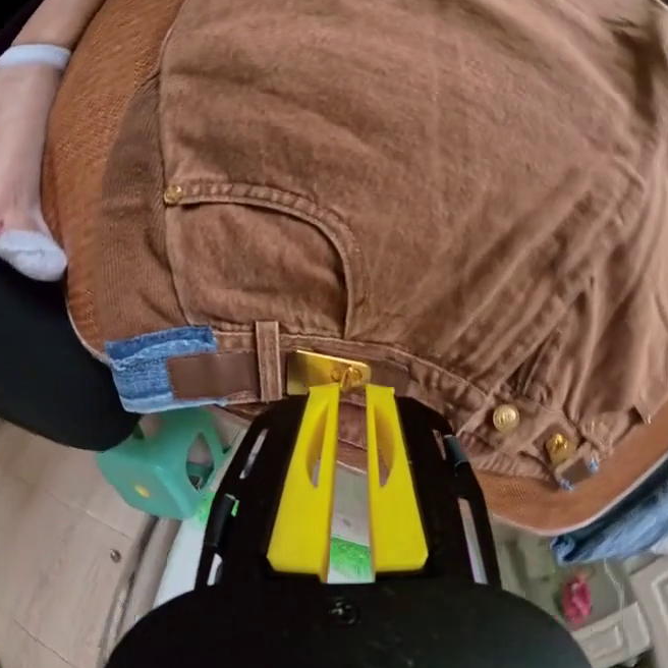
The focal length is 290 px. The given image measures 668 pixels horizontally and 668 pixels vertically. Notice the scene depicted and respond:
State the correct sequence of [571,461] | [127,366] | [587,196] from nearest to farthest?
[587,196], [127,366], [571,461]

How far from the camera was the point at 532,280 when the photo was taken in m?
0.20

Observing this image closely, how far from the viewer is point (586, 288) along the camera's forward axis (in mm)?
194

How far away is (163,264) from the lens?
0.22 m

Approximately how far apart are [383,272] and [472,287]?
0.233 feet

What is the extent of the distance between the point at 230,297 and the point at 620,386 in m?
0.43

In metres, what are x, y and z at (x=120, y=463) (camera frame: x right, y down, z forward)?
(-0.907, 0.476, 0.929)

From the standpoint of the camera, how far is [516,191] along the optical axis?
0.17 meters

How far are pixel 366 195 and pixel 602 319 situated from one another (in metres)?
0.26

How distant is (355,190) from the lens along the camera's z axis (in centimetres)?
19.2

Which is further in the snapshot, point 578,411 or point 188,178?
point 578,411

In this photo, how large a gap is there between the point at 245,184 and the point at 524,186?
0.646ft

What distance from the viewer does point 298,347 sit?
252mm

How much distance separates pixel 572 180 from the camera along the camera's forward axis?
155mm

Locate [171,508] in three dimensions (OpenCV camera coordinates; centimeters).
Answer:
(-78.4, 75.3, 105.0)

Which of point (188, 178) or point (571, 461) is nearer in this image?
point (188, 178)

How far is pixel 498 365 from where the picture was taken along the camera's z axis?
23.2 centimetres

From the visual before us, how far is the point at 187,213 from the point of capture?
202 mm

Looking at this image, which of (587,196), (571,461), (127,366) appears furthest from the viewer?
(571,461)

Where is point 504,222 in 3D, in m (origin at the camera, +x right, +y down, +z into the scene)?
(0.119, -0.087, 0.181)

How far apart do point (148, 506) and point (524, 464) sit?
1582 millimetres

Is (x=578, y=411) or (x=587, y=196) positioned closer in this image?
(x=587, y=196)

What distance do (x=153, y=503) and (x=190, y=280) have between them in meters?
1.39
